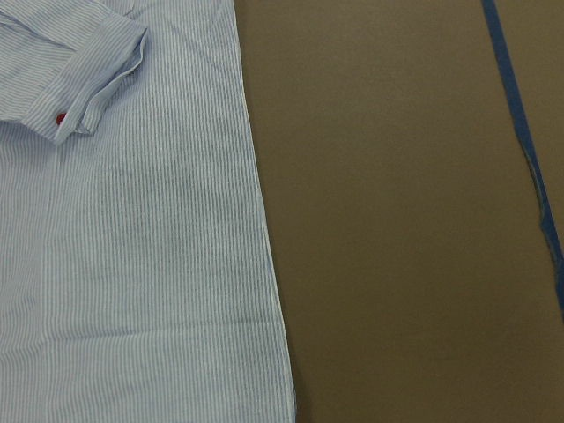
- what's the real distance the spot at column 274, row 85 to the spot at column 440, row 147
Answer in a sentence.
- Measured point to point, the spot at column 274, row 85 and the spot at column 440, row 147 are 12.9 centimetres apart.
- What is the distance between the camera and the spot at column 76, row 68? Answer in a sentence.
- The depth of the spot at column 76, row 68 is 30.7 centimetres.
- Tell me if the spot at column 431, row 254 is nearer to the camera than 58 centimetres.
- yep
